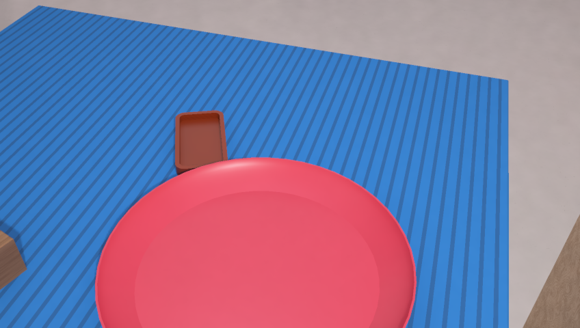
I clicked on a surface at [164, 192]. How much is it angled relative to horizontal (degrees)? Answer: 46
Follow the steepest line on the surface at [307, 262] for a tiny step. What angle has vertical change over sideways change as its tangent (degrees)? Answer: 0
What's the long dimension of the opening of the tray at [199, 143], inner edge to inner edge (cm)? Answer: 9.5
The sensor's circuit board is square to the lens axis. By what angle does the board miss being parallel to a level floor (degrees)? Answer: 49
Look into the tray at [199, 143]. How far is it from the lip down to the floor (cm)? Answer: 0.8
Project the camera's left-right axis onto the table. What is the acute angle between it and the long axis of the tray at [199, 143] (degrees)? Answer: 82
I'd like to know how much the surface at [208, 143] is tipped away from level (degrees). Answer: 0
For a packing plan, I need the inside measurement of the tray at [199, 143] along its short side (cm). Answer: 4.7
